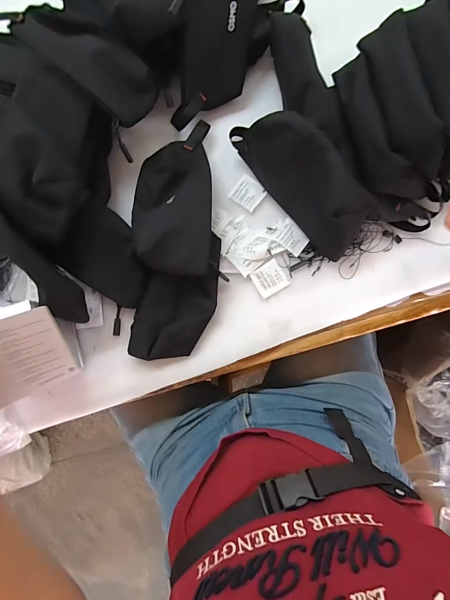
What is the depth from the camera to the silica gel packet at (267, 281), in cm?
40.8
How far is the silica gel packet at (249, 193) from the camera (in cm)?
42.5
